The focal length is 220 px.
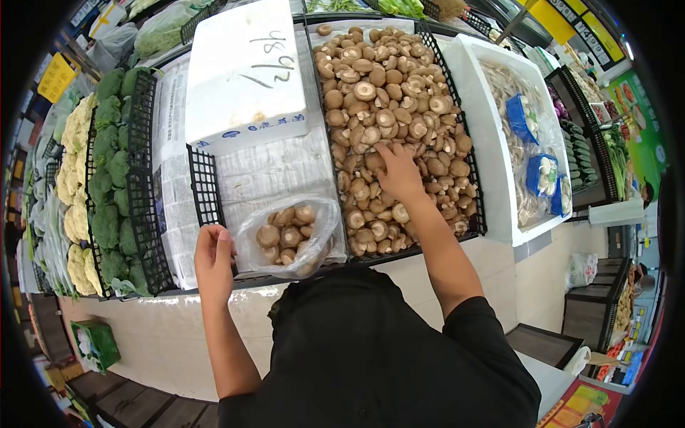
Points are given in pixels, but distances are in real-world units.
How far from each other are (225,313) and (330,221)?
0.24 meters

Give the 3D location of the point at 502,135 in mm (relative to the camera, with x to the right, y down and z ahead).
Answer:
(399, -208, 400)

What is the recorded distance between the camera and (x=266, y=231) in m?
0.42

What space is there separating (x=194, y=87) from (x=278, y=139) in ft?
0.85

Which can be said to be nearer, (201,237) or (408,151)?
(201,237)

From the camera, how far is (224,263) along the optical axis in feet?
0.91

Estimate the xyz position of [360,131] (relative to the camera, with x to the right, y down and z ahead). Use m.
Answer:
(0.047, -0.195, 0.458)

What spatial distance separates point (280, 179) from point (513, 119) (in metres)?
0.65

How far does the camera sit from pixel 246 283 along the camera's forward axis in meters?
0.50

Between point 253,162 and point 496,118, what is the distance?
0.64m

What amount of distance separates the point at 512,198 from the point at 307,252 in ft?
1.63

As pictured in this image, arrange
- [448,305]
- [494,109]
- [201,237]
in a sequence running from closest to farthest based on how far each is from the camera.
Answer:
[201,237], [448,305], [494,109]

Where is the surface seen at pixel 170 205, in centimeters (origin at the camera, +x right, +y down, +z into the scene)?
(-45.9, -4.0, 46.6)

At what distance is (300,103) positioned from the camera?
1.238ft

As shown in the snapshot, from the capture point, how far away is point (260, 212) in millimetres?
338

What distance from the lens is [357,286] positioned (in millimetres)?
430

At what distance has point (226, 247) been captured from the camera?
0.28m

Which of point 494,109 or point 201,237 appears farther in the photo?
point 494,109

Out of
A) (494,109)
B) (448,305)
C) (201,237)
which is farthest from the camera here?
(494,109)

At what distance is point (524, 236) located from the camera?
1.424ft

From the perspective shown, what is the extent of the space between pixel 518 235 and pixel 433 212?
0.29 m

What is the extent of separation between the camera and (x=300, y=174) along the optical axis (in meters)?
0.56
